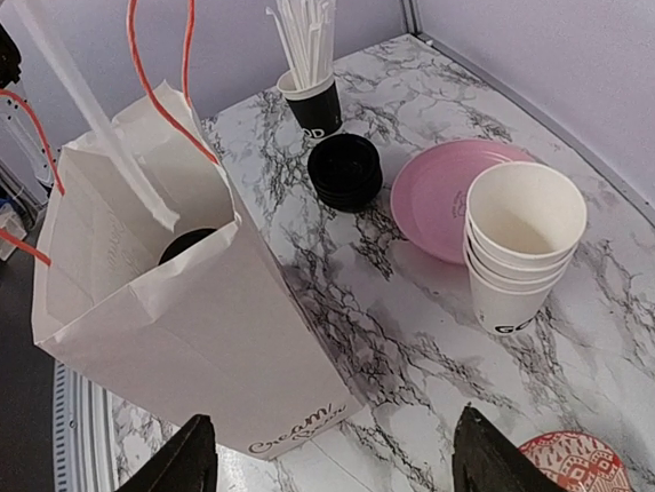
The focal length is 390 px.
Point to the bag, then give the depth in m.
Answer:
[255, 371], 0.225 m

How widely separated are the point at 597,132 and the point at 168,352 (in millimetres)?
563

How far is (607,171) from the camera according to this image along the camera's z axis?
434 millimetres

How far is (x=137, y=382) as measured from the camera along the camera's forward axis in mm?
182

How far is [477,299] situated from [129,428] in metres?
0.414

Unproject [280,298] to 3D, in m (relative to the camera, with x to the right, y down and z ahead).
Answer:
(-0.023, 0.026, 0.193)

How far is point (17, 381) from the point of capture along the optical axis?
19.52 inches

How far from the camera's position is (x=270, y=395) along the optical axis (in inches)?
9.93

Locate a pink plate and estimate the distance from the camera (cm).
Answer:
(437,192), 48.0 cm

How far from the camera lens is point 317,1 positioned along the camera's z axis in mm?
458

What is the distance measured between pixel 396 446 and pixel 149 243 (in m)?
0.306

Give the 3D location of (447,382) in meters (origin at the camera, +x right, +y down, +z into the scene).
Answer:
(0.113, 0.130, 0.347)

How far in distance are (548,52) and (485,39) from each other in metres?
0.166

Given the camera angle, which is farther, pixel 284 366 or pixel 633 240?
pixel 633 240

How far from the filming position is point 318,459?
13.19 inches

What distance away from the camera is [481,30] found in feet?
1.931

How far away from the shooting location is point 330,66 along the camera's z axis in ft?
1.726

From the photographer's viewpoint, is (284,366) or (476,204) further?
(476,204)
